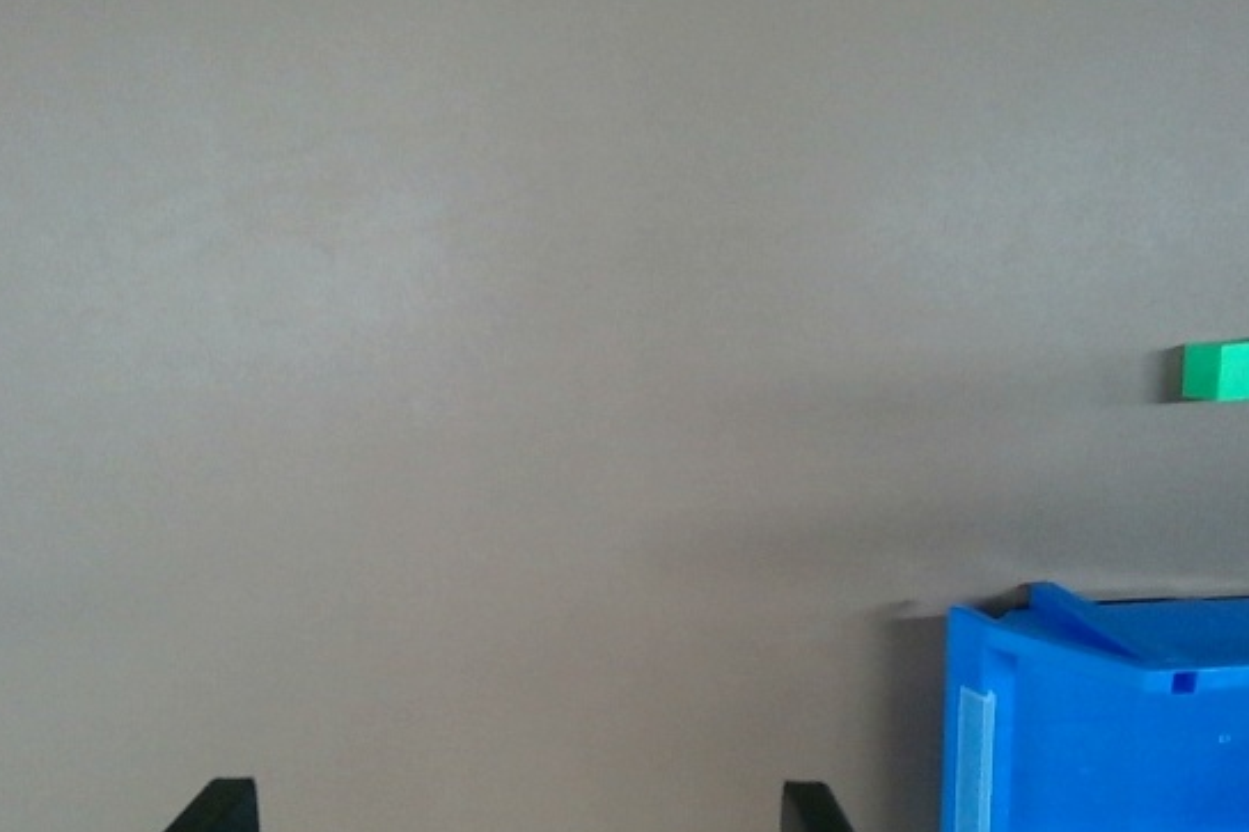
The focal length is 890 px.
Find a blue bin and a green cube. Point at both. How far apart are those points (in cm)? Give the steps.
Blue bin: pixel (1124, 750), depth ≈ 62.1 cm
Green cube: pixel (1240, 367), depth ≈ 54.5 cm
Gap across the image ≈ 26.0 cm
Depth gap = 62.1 - 54.5 = 7.6 cm
Total distance = sqrt(gap across the image^2 + depth gap^2) = sqrt(26.0^2 + 7.6^2) = 27.1 cm
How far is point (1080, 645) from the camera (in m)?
0.534
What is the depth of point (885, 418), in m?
0.582
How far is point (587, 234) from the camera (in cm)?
56.3
